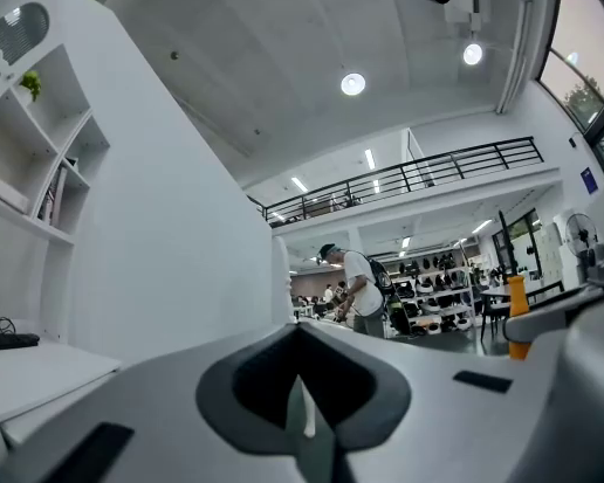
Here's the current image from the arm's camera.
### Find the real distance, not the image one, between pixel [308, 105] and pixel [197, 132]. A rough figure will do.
3.6 m

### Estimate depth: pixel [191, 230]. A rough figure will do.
1.4 m

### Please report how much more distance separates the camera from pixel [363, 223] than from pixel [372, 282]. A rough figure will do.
2.0 m

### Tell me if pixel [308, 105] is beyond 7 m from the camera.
no

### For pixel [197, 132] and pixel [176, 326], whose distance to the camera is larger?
pixel [197, 132]

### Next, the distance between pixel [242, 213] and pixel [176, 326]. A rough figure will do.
1.4 m

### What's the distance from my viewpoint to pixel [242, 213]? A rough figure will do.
2.1 m

